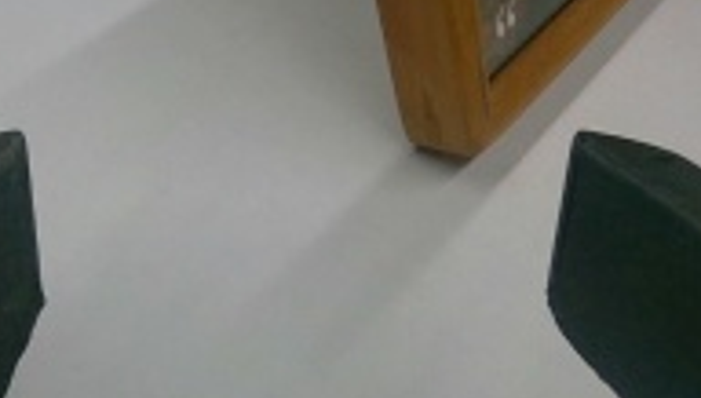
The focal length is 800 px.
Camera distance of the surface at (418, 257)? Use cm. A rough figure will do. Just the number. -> 19
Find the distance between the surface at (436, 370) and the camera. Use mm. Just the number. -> 173
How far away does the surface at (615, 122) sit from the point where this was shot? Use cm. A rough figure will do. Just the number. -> 23
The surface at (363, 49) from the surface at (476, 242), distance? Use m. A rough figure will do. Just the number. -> 0.07
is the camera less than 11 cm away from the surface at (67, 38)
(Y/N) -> N.
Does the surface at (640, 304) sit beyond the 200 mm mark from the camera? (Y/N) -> N.
